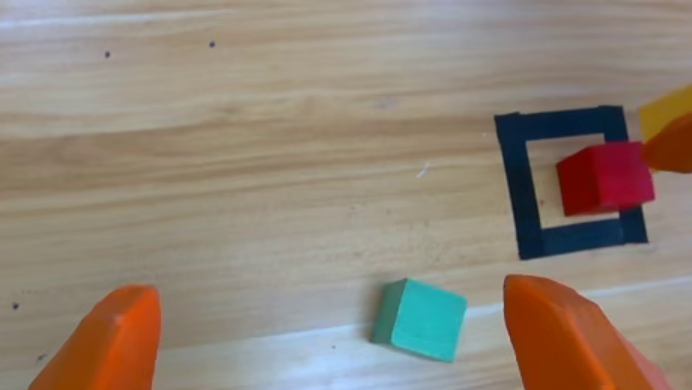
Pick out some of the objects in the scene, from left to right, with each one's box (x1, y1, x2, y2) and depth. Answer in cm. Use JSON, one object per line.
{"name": "green cube", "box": [372, 279, 468, 361], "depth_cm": 34.5}
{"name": "black tape square", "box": [495, 105, 648, 261], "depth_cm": 41.4}
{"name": "red cube", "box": [557, 142, 654, 217], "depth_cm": 37.5}

